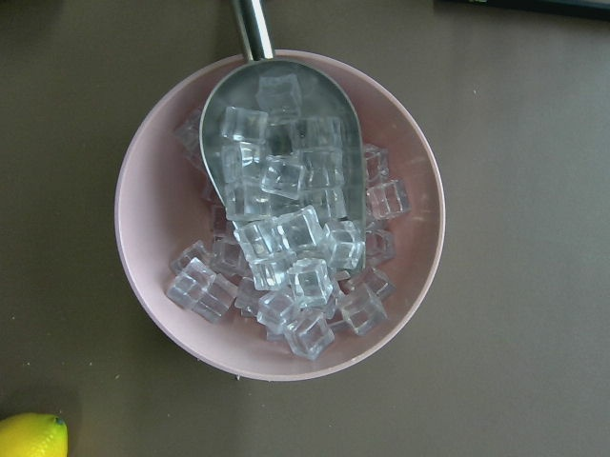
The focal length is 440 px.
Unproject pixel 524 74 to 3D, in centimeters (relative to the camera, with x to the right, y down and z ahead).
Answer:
(18.3, -12.8, 36.8)

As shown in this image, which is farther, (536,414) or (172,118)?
(536,414)

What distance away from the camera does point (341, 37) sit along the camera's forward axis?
1.210 ft

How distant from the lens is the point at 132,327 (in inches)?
14.23

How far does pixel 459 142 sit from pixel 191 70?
0.23 m

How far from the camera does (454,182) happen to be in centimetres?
36.6

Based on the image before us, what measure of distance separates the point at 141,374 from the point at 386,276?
0.22m

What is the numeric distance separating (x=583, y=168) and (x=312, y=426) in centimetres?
31.0

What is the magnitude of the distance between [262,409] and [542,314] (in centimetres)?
24.4

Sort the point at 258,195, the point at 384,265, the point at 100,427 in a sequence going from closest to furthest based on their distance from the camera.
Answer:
the point at 258,195, the point at 384,265, the point at 100,427

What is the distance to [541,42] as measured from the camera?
1.211 ft

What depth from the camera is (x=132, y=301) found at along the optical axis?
0.36 metres

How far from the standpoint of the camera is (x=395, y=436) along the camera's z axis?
361 mm

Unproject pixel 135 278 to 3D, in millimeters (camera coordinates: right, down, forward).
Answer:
(-103, 31, 267)

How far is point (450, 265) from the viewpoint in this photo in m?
0.36

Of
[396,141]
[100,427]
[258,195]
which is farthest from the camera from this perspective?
[100,427]

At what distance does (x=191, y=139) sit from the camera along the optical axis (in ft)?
0.99

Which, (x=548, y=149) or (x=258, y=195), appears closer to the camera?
(x=258, y=195)

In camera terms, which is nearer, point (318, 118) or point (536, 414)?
point (318, 118)

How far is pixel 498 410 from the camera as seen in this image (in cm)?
36.1

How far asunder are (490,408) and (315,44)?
0.34 meters

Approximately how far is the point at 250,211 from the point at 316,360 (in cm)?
10.4

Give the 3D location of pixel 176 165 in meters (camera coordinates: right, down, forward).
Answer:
(-0.091, -0.043, 0.309)
